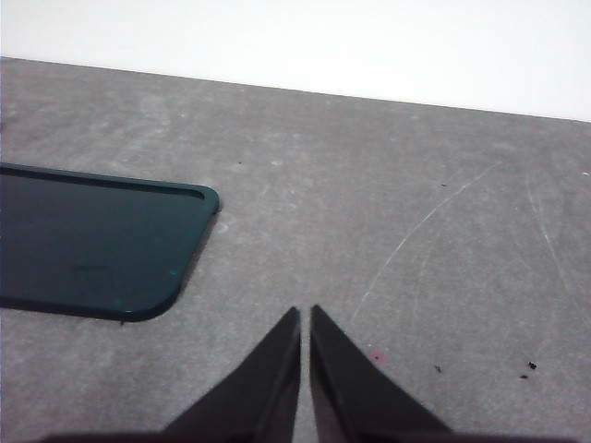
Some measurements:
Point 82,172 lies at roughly 403 millimeters from the camera.
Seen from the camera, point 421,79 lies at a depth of 656 millimeters.
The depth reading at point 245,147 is 487 millimeters.
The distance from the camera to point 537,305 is 305 millimeters.
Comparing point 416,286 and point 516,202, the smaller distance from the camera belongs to point 416,286.
